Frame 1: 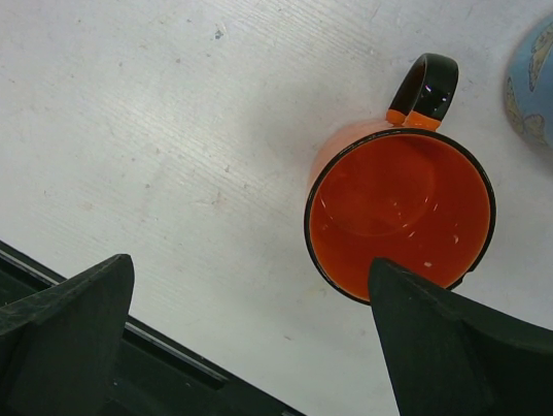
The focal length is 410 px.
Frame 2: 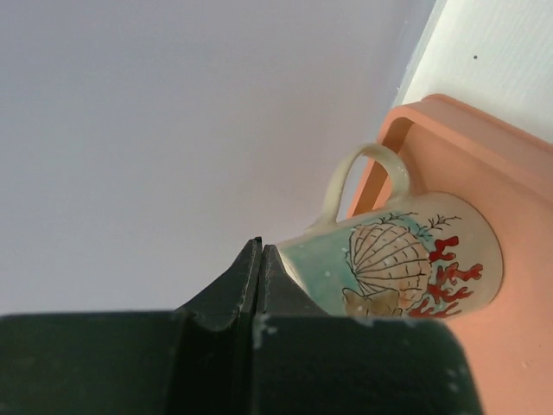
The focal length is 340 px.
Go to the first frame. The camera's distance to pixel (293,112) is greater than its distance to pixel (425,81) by 8 cm.
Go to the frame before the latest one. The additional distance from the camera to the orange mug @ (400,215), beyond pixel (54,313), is 19 cm.
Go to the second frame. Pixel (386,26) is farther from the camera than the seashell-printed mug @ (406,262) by 7 cm.
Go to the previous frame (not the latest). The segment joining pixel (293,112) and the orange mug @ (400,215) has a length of 10 cm.
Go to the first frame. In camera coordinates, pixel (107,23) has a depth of 26 cm.
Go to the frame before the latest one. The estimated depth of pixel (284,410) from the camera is 34 cm.
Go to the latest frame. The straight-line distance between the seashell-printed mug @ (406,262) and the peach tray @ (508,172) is 8 cm.
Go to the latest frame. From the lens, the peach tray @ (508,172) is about 19 cm away.
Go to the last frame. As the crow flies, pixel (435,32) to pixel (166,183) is 23 cm.
